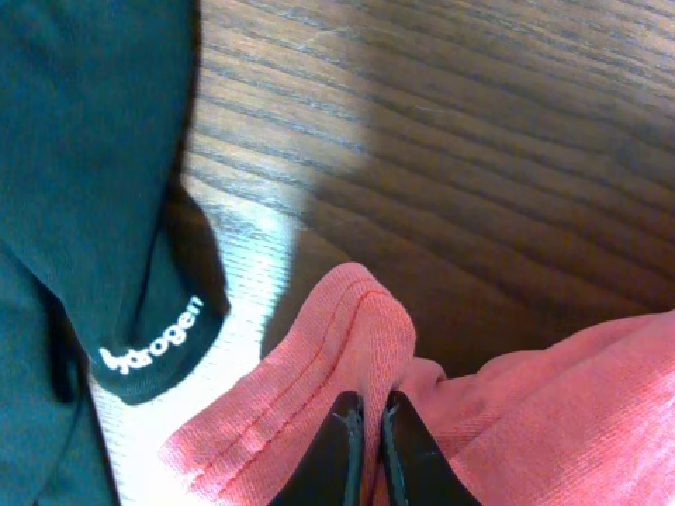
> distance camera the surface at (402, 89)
6.9 inches.
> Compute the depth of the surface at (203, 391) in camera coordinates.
8.6 inches.
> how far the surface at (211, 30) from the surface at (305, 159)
2.4 inches.
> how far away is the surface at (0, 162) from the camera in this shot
7.0 inches.
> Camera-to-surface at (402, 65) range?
6.9 inches.
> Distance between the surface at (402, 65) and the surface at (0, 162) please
6.1 inches.
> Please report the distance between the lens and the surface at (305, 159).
7.4 inches.
